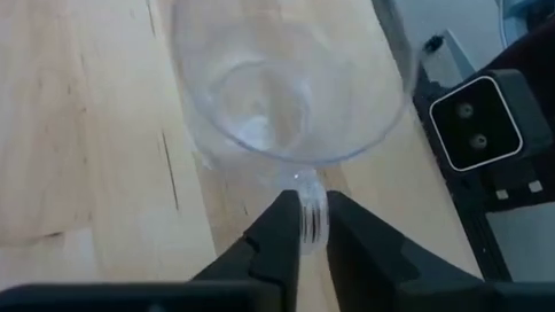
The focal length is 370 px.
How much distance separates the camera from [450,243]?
0.686 feet

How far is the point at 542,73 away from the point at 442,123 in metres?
0.602

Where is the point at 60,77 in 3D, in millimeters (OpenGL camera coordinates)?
(-96, 35, -161)

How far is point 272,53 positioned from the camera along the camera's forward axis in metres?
0.202

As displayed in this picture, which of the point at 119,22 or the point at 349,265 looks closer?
the point at 349,265

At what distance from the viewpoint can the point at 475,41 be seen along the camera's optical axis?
4.805ft

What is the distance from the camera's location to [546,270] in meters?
1.336

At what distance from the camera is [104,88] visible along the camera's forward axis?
6.57 inches

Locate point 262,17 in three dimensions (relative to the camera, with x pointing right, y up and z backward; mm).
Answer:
(-9, 79, -210)

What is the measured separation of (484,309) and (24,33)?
0.194 meters

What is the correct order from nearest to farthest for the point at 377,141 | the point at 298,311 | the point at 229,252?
the point at 229,252, the point at 298,311, the point at 377,141

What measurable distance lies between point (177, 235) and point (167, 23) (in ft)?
0.351

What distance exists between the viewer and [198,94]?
180 mm

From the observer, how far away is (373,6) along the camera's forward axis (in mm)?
249

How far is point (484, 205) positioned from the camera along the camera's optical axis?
21.6cm

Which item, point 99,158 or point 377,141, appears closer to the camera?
point 99,158

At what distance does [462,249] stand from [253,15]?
7.02 inches
